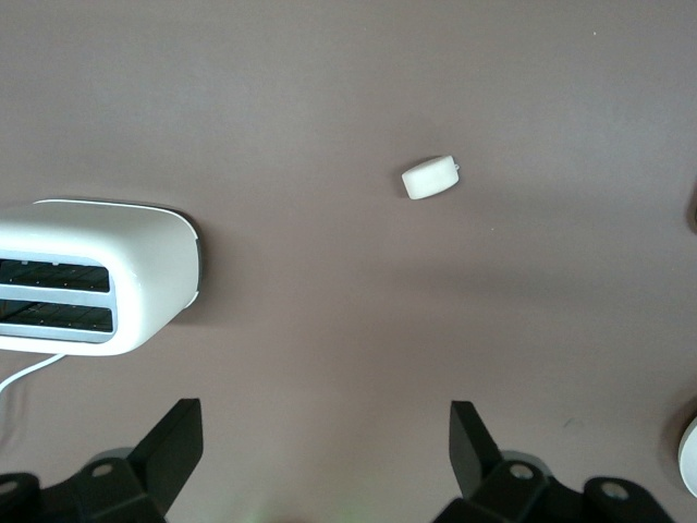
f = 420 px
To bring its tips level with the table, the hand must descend 39.2 cm.
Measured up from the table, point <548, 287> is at 0.0 cm.
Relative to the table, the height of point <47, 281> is 13.4 cm.
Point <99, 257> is 15.6 cm above the table.
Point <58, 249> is 15.2 cm above the table.
